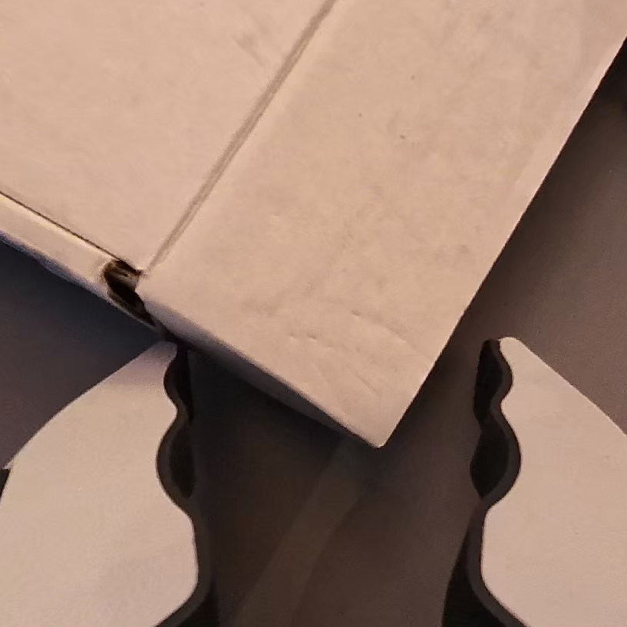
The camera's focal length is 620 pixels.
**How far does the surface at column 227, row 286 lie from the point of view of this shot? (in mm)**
108 millimeters

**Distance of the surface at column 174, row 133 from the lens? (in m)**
0.110 meters

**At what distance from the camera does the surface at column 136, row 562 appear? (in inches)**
2.9 inches

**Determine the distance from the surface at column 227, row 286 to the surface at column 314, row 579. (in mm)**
74 millimeters

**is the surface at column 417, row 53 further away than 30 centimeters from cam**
no

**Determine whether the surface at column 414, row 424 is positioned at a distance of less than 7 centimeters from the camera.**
no

